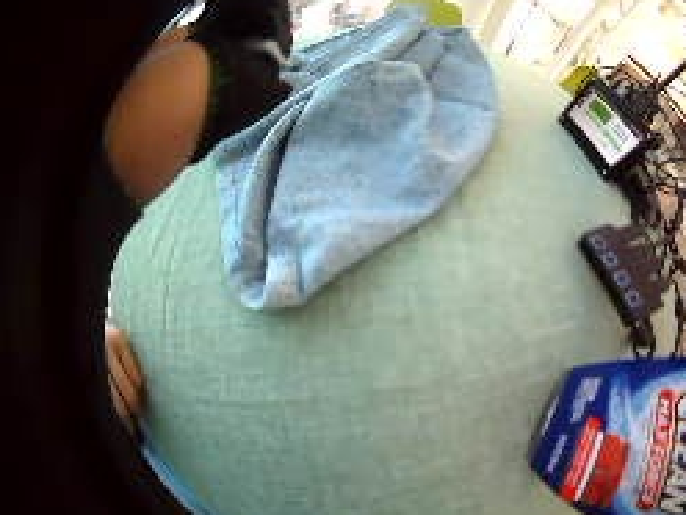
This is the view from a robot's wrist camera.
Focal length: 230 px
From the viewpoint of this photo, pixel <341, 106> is 14.2 cm away.
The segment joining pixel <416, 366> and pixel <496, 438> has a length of 6.9 cm.
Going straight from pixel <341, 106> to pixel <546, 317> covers 20.6 cm.
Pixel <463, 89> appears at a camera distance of 17.1 cm.
